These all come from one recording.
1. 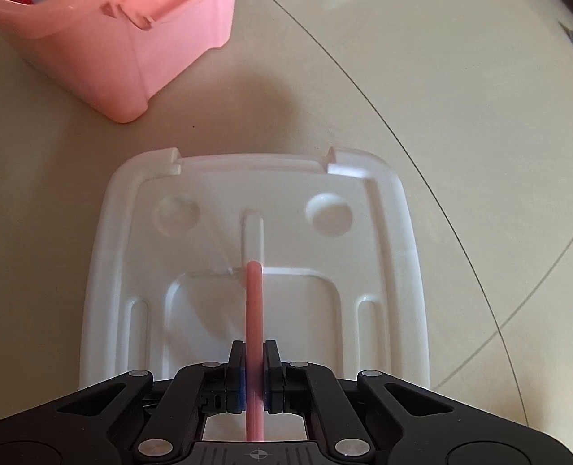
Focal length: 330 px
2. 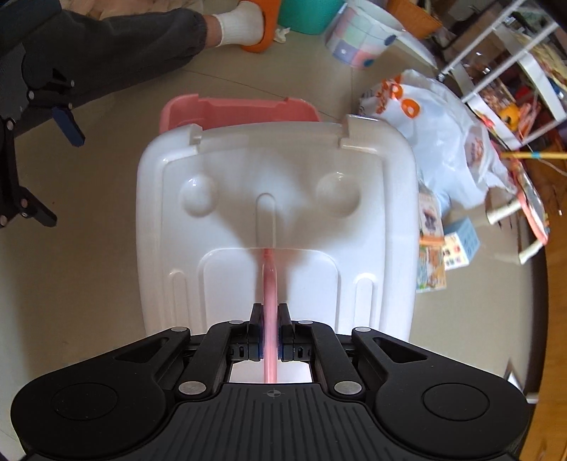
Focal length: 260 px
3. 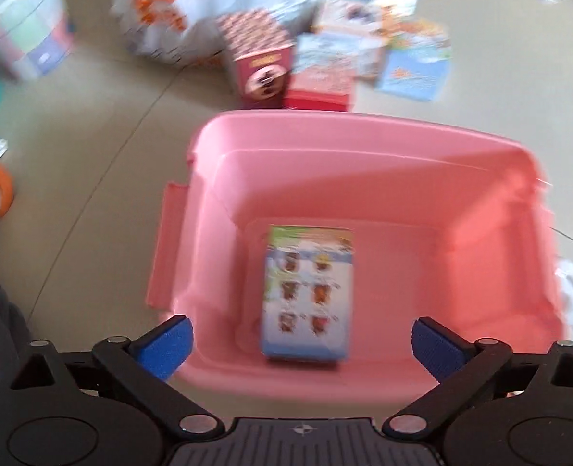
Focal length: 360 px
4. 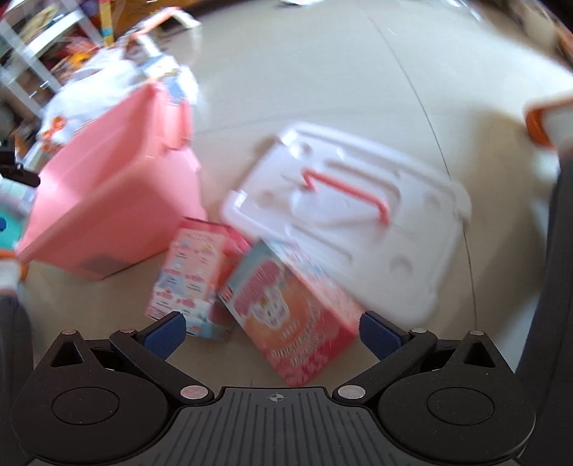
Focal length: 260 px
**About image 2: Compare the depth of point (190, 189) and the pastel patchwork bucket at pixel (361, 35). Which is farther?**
The pastel patchwork bucket at pixel (361, 35).

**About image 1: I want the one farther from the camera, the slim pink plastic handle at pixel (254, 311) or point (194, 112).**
Point (194, 112).

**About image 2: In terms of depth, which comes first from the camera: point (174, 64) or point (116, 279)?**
Point (116, 279).

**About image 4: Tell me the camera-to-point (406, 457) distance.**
0.03 m.

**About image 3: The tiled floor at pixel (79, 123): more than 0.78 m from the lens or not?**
No.

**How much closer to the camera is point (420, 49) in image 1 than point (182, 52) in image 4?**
0.42 m.

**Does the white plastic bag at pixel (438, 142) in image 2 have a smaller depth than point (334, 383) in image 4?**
No.

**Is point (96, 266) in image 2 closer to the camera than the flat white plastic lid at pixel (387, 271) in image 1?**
No.

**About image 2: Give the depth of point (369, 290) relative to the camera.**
0.15 m.

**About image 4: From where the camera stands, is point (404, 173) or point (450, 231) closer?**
Point (450, 231).

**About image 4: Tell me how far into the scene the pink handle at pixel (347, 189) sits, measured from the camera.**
0.25 m.

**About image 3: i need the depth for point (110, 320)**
0.35 m.

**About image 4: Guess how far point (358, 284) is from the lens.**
0.25 m.

